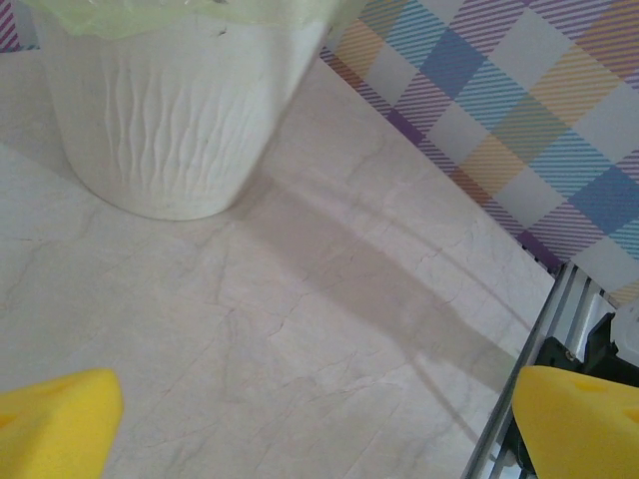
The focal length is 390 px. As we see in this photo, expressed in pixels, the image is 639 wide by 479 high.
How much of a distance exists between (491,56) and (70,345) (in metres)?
0.71

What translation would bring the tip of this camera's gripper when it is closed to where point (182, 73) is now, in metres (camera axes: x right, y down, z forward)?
(-0.092, -0.151, 0.176)

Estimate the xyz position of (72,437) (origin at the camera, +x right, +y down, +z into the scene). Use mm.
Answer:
(-47, 38, 75)

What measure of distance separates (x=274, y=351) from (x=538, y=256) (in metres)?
0.59

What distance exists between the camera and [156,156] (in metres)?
0.34

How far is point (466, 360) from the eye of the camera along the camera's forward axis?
484mm

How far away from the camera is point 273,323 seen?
40.9cm

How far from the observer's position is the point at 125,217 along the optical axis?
1.344ft

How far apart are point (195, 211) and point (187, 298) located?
97 mm

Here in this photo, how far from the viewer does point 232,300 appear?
1.328 ft

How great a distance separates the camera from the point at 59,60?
28.2cm

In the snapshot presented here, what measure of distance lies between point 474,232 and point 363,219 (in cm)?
21.4

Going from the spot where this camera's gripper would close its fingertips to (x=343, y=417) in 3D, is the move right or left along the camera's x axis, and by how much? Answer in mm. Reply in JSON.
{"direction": "right", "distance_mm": 29}

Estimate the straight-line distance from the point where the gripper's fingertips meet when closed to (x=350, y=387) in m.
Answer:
0.33

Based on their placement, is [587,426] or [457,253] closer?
[587,426]

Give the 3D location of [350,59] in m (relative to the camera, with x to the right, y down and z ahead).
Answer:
(0.077, -0.377, 0.810)

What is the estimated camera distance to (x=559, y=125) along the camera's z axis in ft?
2.06

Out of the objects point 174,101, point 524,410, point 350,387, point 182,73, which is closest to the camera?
point 524,410

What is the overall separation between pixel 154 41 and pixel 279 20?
0.08 meters

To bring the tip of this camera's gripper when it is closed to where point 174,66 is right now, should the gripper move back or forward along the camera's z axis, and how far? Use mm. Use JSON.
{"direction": "forward", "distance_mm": 171}

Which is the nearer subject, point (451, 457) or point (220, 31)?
point (220, 31)

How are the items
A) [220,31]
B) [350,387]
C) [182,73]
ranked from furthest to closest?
1. [350,387]
2. [182,73]
3. [220,31]

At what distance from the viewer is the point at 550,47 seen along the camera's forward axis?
1.943 feet

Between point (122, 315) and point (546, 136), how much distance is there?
2.226 ft

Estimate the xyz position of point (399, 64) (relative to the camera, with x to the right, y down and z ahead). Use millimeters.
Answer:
(166, -340, 750)

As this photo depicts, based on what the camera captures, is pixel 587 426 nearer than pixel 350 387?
Yes

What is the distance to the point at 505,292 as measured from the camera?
58.6 centimetres
